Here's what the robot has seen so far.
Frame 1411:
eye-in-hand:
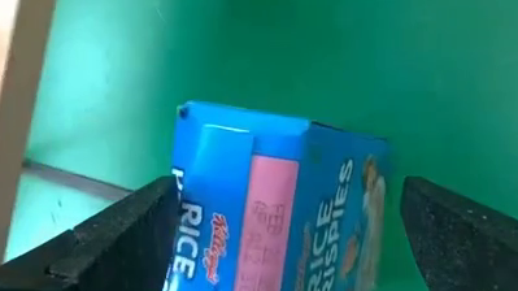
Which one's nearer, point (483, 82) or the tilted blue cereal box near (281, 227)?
Of point (483, 82) and the tilted blue cereal box near (281, 227), the one in front from the camera's view is the tilted blue cereal box near (281, 227).
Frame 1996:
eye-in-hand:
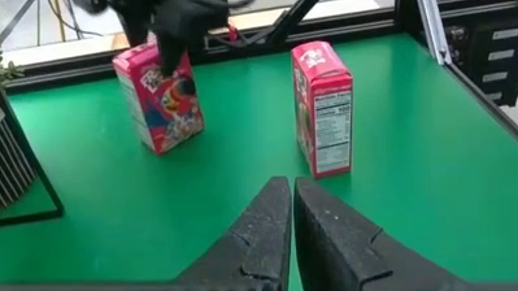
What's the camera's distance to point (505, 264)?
The z-distance from the camera to point (505, 264) is 0.358 metres.
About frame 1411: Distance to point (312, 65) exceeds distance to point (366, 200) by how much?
The depth of point (312, 65) exceeds that of point (366, 200) by 0.059 metres.
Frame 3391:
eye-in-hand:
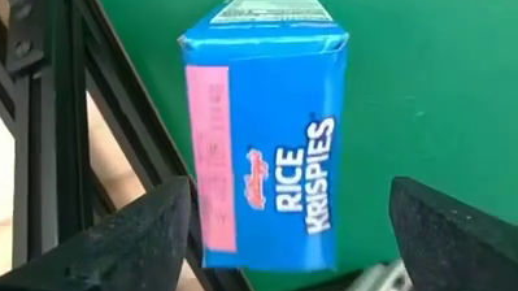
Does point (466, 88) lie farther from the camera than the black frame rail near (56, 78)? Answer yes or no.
yes
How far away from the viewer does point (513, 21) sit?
Point (513, 21) is at a depth of 0.219 metres.
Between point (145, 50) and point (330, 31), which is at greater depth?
In this photo, of point (145, 50) and point (330, 31), the more distant one is point (145, 50).
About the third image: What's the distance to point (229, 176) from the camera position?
From where the picture was taken, point (229, 176) is about 0.127 metres away.
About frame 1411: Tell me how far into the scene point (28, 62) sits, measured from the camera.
Point (28, 62) is at a depth of 0.118 metres.
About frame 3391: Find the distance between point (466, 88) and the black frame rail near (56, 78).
The black frame rail near (56, 78) lies at a distance from point (466, 88) of about 0.213 metres.
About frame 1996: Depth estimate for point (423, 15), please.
Point (423, 15) sits 0.630 metres from the camera.
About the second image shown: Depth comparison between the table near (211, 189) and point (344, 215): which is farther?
Of the table near (211, 189) and point (344, 215), the one sitting further away is the table near (211, 189).
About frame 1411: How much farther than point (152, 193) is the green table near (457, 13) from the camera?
The camera's distance to the green table near (457, 13) is greater than its distance to point (152, 193) by 0.107 metres.
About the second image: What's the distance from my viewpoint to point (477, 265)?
The estimated depth of point (477, 265) from the camera is 0.360 metres.
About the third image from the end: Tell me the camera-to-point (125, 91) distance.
The range from the camera to point (125, 91) is 0.285 metres.
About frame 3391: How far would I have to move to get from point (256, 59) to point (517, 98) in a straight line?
A straight line from point (256, 59) to point (517, 98) would be 0.194 metres long.
